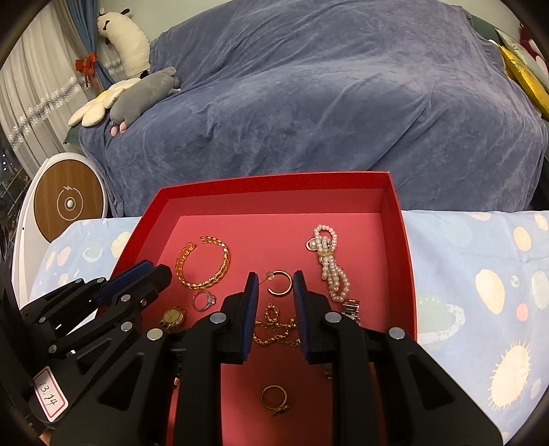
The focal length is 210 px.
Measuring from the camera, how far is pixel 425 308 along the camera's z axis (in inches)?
4.67

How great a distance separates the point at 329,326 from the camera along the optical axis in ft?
0.241

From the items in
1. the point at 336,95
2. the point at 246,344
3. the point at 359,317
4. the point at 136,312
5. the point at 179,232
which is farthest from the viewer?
the point at 336,95

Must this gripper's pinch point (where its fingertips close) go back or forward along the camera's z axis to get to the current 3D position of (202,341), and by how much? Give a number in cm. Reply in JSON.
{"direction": "back", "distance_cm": 6.5}

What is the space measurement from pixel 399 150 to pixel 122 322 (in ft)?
2.198

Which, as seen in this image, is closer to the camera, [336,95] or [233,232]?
[233,232]

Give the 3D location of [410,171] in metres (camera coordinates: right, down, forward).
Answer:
(0.406, -0.152, 0.524)

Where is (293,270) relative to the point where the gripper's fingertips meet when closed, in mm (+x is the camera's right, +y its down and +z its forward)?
(14, 3, 43)

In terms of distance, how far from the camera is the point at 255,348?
5.43 inches

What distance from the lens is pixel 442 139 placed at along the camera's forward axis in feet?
1.433

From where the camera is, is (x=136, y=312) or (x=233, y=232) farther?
(x=233, y=232)

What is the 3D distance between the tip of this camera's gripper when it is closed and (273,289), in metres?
0.040

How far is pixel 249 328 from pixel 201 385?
3.8 cm

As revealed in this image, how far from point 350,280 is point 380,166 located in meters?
0.516

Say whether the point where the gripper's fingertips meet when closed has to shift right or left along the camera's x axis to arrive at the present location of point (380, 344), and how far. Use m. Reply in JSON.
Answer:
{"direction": "right", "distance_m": 0.040}

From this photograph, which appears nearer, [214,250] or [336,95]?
[214,250]

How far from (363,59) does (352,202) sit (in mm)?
767

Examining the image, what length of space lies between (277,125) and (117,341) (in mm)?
612

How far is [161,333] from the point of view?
0.065 meters

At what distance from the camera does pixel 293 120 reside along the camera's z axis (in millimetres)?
551

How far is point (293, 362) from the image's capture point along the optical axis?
4.93 inches

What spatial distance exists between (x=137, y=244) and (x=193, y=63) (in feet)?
3.988

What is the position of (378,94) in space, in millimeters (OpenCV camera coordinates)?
(282, -349, 446)

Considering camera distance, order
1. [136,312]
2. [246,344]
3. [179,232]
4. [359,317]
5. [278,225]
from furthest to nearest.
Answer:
[179,232] > [278,225] > [359,317] > [136,312] > [246,344]

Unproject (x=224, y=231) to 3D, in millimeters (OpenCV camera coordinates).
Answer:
(-53, 9, 217)

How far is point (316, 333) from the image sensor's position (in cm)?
7.4

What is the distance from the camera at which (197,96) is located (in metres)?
0.695
